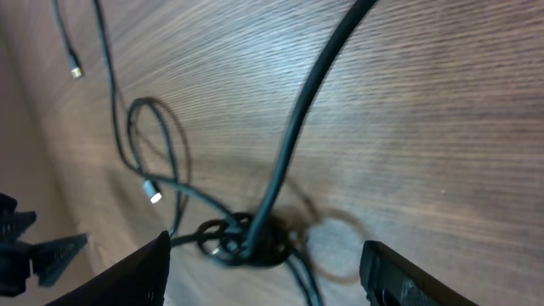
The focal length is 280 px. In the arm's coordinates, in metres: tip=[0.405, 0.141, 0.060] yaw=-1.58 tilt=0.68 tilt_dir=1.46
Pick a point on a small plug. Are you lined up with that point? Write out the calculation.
Small plug: at (151, 189)
Where the gripper would land if lowered straight down: (355, 180)
Offset right in the image ~ -0.242 m
Offset up in the image ~ -0.092 m
Image right, in the arm's axes = (cos(yaw), sin(yaw)) = (cos(-1.58), sin(-1.58)) = (-0.009, -1.000)
Image up, in the arm's axes = (-sin(yaw), cos(yaw)) = (1.000, -0.009)
Move = offset right * image right + offset up * image up = -0.242 * (-0.009, -1.000) + (-0.092) * (1.000, -0.009) = (-0.090, 0.243) m
New position = tip + move = (0.405, 0.141) + (-0.090, 0.243) = (0.315, 0.384) m
Distance to move = sqrt((-0.090)**2 + 0.243**2) = 0.259 m
Lined up (within 0.02 m)? 0.259 >= 0.02, so no
